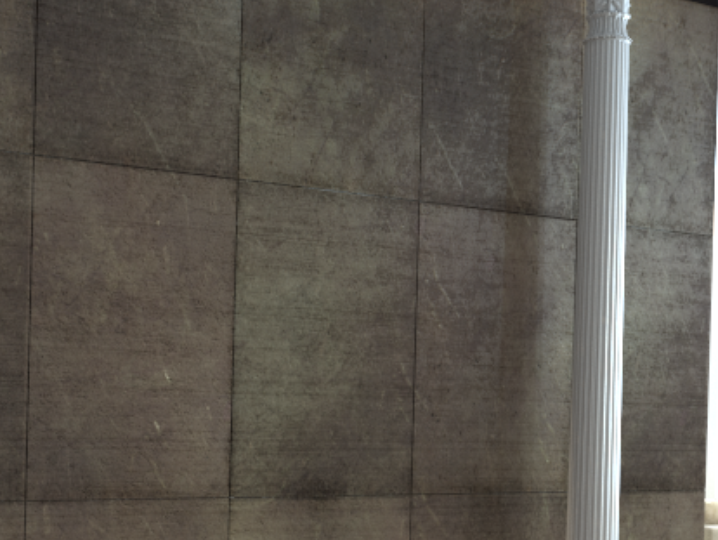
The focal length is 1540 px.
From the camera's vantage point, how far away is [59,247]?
176 inches

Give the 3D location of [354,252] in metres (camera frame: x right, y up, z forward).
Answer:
(-0.02, 0.06, 5.17)

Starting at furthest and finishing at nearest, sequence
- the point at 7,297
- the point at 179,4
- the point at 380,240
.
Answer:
the point at 380,240, the point at 179,4, the point at 7,297

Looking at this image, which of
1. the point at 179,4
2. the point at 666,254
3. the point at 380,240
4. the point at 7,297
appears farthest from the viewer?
the point at 666,254

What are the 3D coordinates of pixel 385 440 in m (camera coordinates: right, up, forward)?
(0.09, -0.57, 5.21)

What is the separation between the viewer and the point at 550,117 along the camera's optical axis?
5.77 m

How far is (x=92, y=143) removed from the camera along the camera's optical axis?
15.0 ft

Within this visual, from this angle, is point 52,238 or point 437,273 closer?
point 52,238

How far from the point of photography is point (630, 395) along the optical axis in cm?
598

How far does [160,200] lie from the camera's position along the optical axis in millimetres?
4698

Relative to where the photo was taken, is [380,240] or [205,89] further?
[380,240]

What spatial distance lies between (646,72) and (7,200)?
2766 millimetres

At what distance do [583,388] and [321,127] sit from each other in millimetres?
1316

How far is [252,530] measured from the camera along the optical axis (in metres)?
4.85

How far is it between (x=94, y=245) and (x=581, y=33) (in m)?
2.23

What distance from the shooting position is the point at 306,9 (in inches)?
201

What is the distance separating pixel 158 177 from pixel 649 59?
228cm

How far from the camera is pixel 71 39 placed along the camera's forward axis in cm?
454

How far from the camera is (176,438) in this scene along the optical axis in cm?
468

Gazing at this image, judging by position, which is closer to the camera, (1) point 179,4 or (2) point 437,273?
(1) point 179,4

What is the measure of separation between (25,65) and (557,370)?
234cm

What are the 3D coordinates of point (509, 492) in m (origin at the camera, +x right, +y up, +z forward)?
(0.54, -0.80, 5.57)

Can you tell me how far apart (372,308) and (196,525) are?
0.98 m
